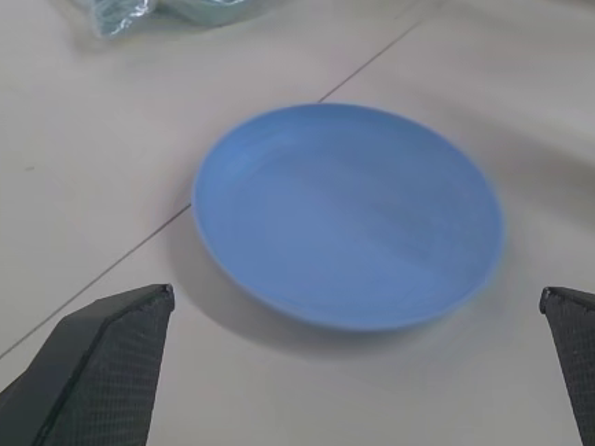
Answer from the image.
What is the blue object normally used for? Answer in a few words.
Serving or holding food
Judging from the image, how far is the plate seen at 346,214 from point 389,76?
around 7.4 inches
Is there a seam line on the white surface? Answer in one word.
Yes
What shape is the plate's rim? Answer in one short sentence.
The plate's rim is rounded, appearing oval in this view.
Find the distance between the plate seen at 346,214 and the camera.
around 14.1 inches
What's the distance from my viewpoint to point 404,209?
around 14.3 inches
